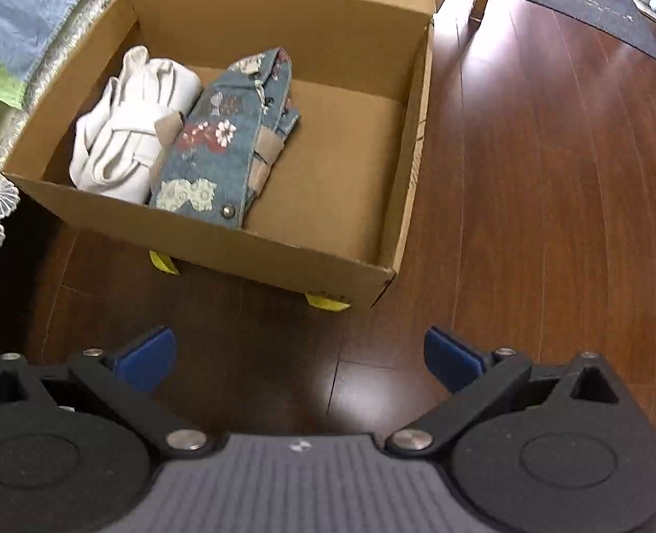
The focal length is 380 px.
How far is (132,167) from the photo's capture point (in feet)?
0.976

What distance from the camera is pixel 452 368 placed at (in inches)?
4.33

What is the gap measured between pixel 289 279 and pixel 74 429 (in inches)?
9.04

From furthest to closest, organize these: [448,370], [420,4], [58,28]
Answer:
[58,28] → [420,4] → [448,370]

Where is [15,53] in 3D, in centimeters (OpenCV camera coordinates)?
(-36.4, -24.4, 28.3)

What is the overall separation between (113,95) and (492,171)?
1.730 feet

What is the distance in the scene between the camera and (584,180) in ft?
1.815

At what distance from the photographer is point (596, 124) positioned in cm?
58.9

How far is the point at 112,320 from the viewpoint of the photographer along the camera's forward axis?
468 mm

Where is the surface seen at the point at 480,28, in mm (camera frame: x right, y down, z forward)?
(327, -482, 638)

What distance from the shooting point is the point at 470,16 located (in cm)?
64.6

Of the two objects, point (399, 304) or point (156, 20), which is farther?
point (399, 304)

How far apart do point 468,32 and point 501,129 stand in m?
0.246

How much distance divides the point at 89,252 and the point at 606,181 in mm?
877

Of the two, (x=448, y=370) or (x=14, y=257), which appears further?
(x=14, y=257)

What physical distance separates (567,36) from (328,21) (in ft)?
2.445

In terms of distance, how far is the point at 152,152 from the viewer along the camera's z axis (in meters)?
0.306

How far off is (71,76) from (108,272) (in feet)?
0.988

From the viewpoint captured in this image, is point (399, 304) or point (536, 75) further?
point (536, 75)

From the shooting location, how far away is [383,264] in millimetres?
269

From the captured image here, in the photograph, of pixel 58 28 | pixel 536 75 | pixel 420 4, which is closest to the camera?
pixel 420 4

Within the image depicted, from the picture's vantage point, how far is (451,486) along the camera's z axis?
0.049 metres

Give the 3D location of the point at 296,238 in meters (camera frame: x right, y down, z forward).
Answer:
(-0.027, -0.024, 0.328)
